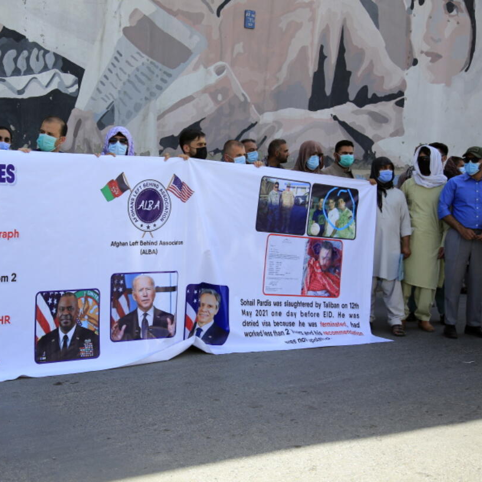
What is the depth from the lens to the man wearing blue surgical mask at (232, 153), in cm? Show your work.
Opposite edges: (222, 153), (245, 153)
Physical span parallel to the image plane: about 21.9 cm
Apparent span = 245 - 222 = 23 px
Focal length: about 740 px
Depth = focal length * physical span / apparent span = 740 * 21.9 / 23 = 704.6 cm
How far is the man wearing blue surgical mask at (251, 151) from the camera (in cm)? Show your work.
Opposite edges: (248, 138), (254, 163)
Physical span parallel to the image plane: about 26.7 cm
Apparent span = sqrt((254 - 248)^2 + (163 - 138)^2) = 26 px
Depth = focal length * physical span / apparent span = 740 * 26.7 / 26 = 759.9 cm
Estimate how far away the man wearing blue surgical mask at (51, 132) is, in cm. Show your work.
Opposite edges: (51, 116), (51, 152)
Physical span parallel to the image plane: about 29.2 cm
Apparent span = 152 - 116 = 36 px
Depth = focal length * physical span / apparent span = 740 * 29.2 / 36 = 600.2 cm
